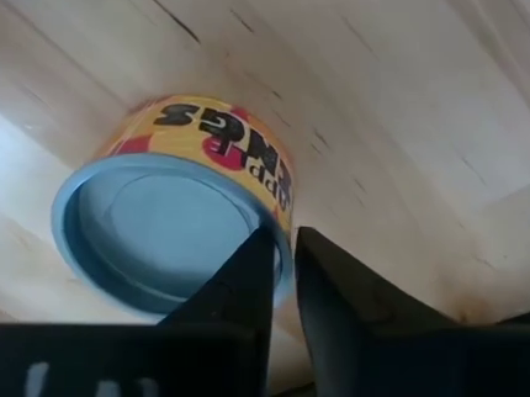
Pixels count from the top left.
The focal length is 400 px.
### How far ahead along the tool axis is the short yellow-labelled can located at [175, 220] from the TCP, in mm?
7

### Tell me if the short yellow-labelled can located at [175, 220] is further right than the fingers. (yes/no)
no

